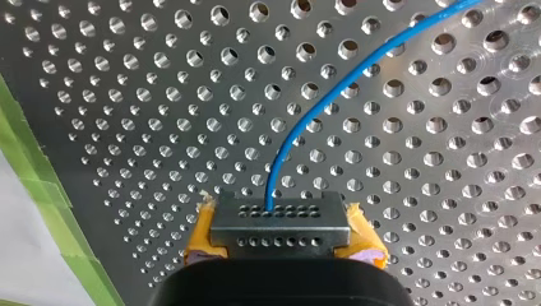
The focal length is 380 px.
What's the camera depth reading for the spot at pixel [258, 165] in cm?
23 centimeters.

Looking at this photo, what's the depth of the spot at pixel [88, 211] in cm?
31 centimeters.

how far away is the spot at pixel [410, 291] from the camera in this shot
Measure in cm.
27 centimeters.

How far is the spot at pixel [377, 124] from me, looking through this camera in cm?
20 centimeters.

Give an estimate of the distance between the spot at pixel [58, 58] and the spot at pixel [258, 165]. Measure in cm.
13 centimeters.

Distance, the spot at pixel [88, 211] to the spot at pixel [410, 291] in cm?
25 centimeters.

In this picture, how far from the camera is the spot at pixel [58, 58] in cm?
23 centimeters.

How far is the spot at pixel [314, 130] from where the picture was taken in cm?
21 centimeters.

